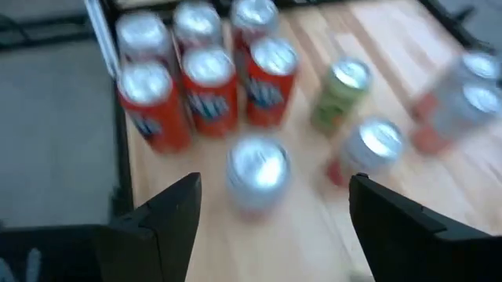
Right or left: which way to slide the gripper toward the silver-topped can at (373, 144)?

Right.

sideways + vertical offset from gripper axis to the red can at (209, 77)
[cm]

Left 6.3 cm, up 2.3 cm.

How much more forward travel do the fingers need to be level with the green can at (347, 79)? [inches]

10.7 in.

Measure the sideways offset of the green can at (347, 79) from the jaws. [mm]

Right 121 mm.

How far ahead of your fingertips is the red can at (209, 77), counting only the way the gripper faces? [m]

0.203 m.

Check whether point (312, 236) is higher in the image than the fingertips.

No.

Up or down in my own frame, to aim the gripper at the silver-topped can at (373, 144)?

Down.

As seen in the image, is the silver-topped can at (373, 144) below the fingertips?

No.

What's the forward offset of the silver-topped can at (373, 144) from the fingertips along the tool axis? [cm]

18.0 cm.

